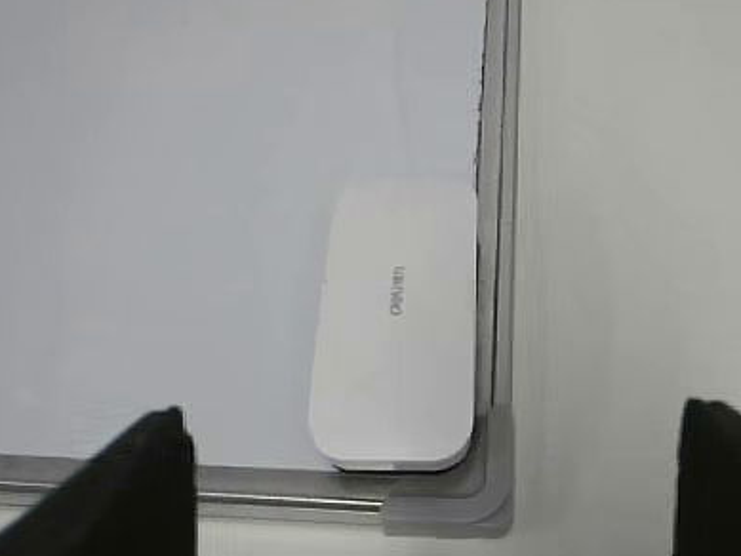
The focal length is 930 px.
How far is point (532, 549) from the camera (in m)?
0.348
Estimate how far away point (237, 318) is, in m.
0.400
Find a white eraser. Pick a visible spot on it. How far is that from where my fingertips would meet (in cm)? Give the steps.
Where the fingertips would meet: at (431, 471), depth: about 12.1 cm
White eraser: at (391, 397), depth: about 34.6 cm
Ahead = object depth - fingertip depth = 34.6 - 12.1 = 22.5 cm
Right of the fingertips: about -1.7 cm
Down from the fingertips: about 2.0 cm
Distance = sqrt(ahead^2 + right^2 + down^2) = sqrt(22.5^2 + (-1.7)^2 + 2.0^2) = 22.7 cm
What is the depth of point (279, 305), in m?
0.403
